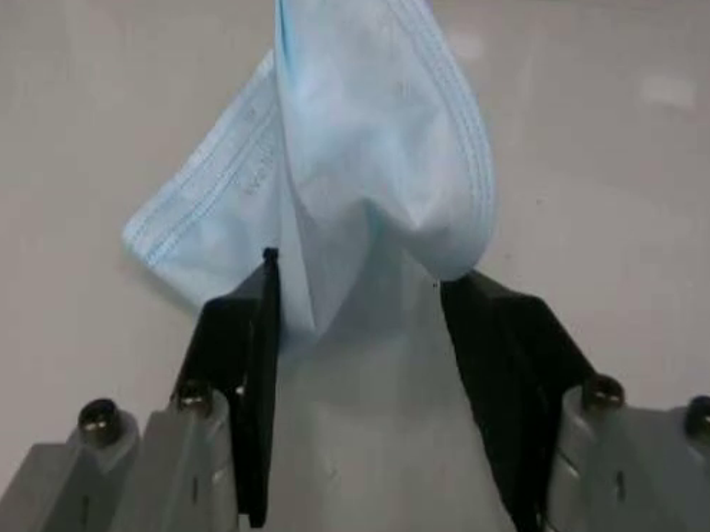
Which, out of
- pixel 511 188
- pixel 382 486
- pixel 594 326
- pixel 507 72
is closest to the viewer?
pixel 382 486

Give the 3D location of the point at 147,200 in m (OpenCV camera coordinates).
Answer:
(-0.074, -0.018, 0.159)

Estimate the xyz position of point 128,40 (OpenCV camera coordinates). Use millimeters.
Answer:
(-112, -84, 222)

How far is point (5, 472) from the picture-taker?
106mm

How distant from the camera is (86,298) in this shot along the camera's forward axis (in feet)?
0.442

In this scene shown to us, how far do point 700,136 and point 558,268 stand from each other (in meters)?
0.081

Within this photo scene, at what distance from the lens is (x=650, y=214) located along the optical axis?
0.513 ft

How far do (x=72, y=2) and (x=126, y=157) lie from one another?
12.9cm

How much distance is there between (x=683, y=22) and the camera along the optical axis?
225mm

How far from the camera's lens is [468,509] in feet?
0.342

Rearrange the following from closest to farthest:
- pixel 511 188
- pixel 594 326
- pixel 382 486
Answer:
pixel 382 486 < pixel 594 326 < pixel 511 188

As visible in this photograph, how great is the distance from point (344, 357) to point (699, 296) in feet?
0.331

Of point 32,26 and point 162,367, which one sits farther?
point 32,26

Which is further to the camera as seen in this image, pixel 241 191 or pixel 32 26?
pixel 32 26

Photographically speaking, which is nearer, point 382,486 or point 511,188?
point 382,486

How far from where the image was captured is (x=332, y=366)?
124mm

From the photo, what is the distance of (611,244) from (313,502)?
0.108 m

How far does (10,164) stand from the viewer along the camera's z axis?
6.71 inches

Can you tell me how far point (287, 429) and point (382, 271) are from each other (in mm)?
51

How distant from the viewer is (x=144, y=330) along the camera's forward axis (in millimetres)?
129

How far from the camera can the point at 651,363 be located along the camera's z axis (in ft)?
0.413

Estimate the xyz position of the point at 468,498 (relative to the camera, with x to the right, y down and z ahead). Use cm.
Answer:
(2.5, 3.9, 10.6)

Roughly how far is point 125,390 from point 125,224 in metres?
0.052
